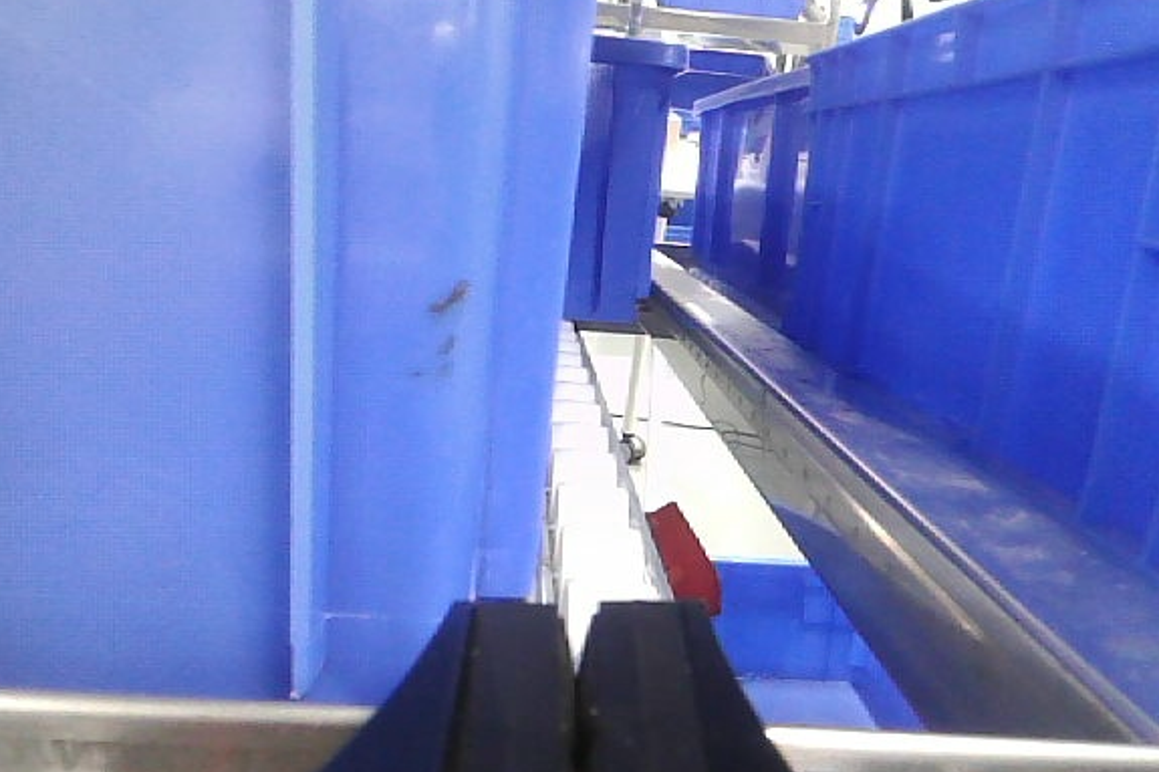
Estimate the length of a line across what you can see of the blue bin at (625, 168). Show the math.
Real size ≈ 19.4 cm
Opposite edges: (608, 321), (640, 41)
Size in the image = √((640 - 608)² + (321 - 41)²) = 282 px
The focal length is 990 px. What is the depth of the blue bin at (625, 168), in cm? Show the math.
Distance = focal length · real size / size in the image = 990 · 19.4 / 282 = 68.1 cm
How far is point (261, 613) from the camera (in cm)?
19.4
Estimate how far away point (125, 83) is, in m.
0.16
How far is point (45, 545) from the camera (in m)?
0.19
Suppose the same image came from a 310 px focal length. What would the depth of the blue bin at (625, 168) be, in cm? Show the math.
Distance = focal length · real size / size in the image = 310 · 19.4 / 282 = 21.3 cm
